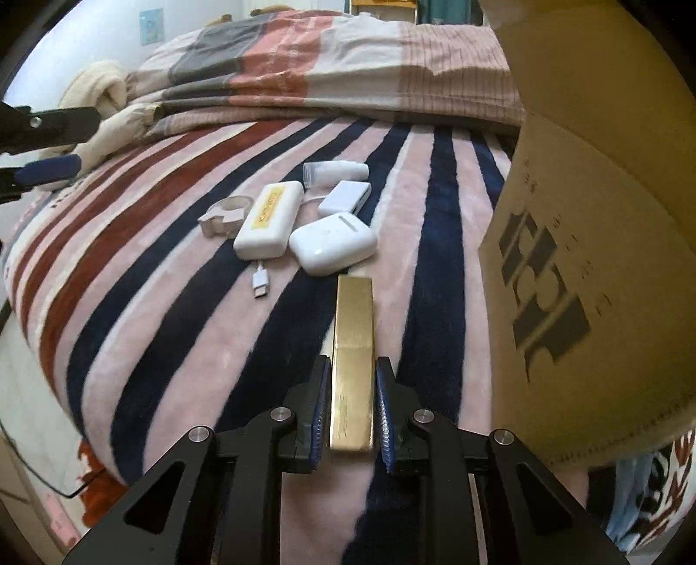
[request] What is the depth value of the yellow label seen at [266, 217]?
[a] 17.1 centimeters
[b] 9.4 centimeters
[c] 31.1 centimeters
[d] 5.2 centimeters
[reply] [a]
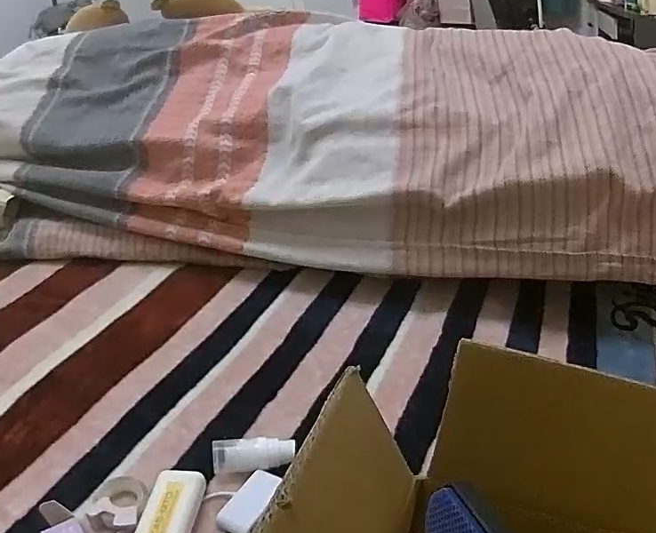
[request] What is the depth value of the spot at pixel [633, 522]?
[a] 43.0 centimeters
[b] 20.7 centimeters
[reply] [b]
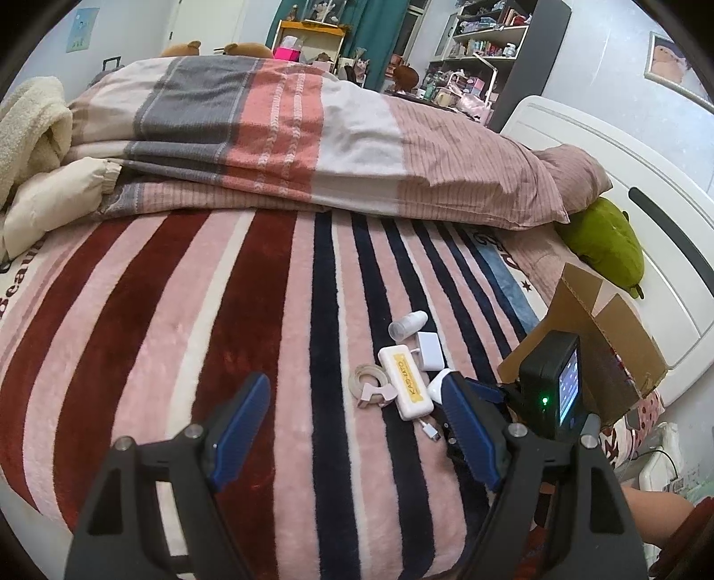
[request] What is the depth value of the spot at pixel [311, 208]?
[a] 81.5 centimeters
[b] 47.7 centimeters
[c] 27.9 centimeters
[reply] [b]
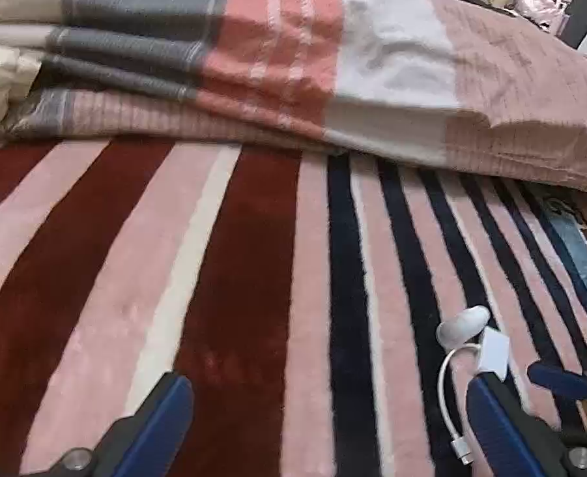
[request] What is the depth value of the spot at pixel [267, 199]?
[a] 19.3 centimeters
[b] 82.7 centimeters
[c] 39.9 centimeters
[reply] [c]
